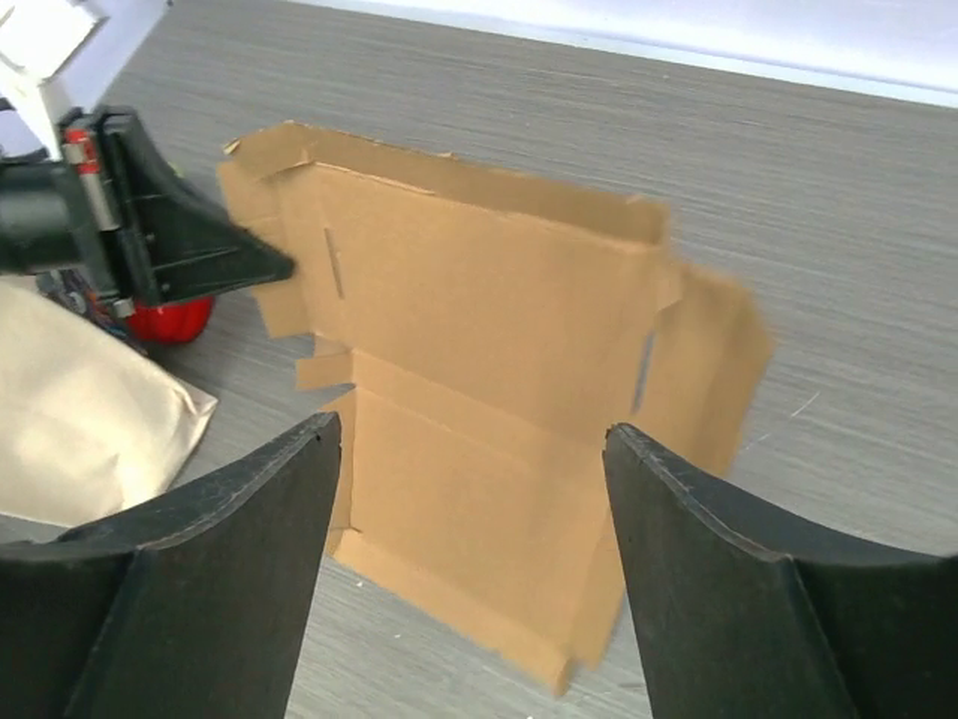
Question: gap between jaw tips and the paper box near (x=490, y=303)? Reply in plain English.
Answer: 0.177m from the fingertips.

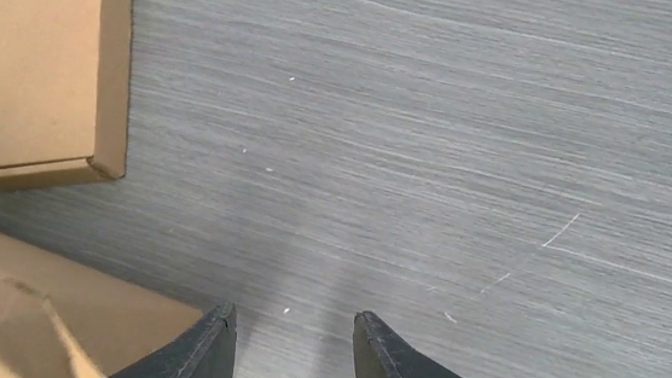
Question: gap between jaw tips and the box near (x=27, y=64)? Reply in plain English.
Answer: 0.279m from the fingertips.

